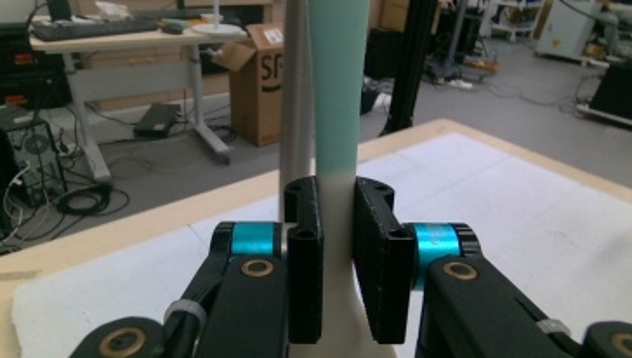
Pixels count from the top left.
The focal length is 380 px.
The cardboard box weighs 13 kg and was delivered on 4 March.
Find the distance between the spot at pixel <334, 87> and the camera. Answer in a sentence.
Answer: The estimated depth of the spot at pixel <334, 87> from the camera is 0.09m.
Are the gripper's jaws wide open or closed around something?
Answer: They are closed around a pale, upright object.
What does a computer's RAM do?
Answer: It temporarily holds the data and programs the computer is currently using.
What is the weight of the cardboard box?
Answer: 13 kg
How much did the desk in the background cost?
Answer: The photo can't tell me that.
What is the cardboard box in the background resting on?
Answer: The cardboard box is resting on the grey floor.
